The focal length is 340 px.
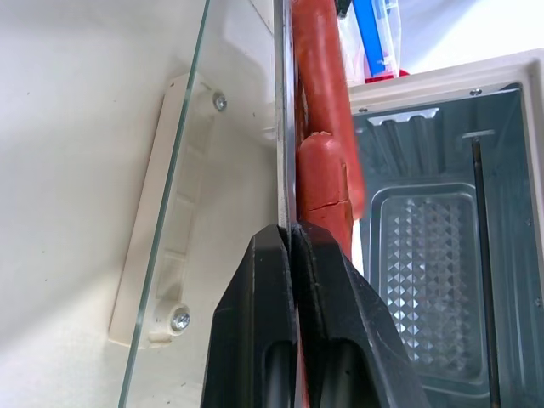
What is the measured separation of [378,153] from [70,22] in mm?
290

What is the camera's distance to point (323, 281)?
6.6 centimetres

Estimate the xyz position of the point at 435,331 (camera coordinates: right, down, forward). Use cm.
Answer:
(17.2, 13.1, 33.8)

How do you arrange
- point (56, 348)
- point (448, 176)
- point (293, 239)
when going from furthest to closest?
point (448, 176), point (56, 348), point (293, 239)

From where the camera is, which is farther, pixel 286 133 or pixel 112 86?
pixel 112 86

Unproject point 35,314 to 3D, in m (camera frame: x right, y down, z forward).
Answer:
(-0.096, 0.046, 0.137)

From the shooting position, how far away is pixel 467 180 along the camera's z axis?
0.334m

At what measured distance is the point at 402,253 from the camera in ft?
1.240

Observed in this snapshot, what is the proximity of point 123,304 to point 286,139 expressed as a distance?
0.419 ft

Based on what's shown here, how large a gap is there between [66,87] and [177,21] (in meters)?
0.102

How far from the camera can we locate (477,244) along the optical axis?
323 millimetres

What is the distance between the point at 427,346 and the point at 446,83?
253 mm

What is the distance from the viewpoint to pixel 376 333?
60 mm

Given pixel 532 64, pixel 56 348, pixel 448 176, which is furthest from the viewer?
pixel 448 176

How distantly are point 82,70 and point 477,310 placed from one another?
37.1 cm

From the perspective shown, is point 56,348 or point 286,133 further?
point 56,348

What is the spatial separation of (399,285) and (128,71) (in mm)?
336

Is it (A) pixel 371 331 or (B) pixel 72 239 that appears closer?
(A) pixel 371 331

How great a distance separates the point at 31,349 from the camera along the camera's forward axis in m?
0.135

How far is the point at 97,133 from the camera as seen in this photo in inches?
6.61

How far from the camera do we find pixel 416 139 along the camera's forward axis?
318 millimetres

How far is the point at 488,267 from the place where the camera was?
0.305m

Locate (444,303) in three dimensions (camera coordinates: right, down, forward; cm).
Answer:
(18.1, 10.3, 34.0)
